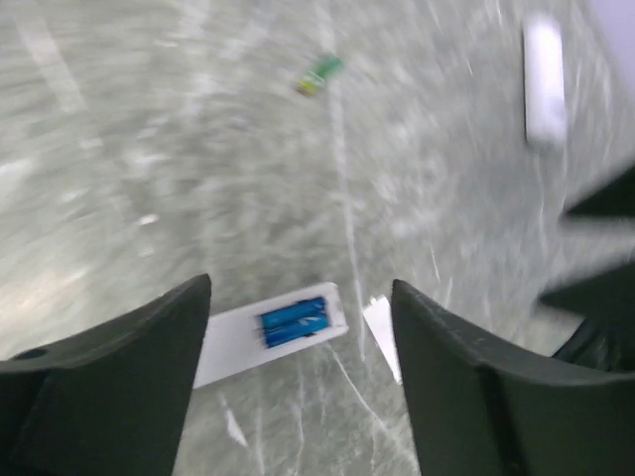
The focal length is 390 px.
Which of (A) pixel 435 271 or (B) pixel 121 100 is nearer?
(B) pixel 121 100

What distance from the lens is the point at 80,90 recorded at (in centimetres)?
23.4

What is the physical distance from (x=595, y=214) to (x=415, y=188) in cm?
12.7

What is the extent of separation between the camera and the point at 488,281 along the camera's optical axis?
13.44 inches

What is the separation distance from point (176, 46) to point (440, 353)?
0.263m

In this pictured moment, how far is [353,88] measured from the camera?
31.6 centimetres

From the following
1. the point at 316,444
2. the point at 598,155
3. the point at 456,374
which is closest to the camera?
the point at 456,374

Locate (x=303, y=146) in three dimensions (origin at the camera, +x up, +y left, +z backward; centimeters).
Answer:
(7.0, 1.0, -28.9)

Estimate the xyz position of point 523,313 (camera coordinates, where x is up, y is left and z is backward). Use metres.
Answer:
(-0.067, -0.189, -0.352)

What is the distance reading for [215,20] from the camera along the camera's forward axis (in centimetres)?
27.7

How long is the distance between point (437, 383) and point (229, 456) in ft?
0.604

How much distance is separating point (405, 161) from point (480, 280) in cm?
12.3

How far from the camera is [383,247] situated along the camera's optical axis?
0.303 meters

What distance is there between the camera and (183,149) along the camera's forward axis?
0.253 m

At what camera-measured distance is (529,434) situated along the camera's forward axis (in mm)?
61

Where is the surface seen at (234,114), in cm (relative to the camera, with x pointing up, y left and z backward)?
(8.8, 5.7, -27.1)

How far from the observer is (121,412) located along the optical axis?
8.4 centimetres

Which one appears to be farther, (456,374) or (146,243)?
(146,243)

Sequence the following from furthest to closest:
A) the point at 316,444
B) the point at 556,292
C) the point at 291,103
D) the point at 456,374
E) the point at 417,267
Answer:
the point at 417,267, the point at 291,103, the point at 316,444, the point at 556,292, the point at 456,374

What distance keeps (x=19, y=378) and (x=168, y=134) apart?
0.219 m

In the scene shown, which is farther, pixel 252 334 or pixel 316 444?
pixel 316 444

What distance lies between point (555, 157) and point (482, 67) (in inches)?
4.86

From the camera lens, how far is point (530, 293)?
36.0cm
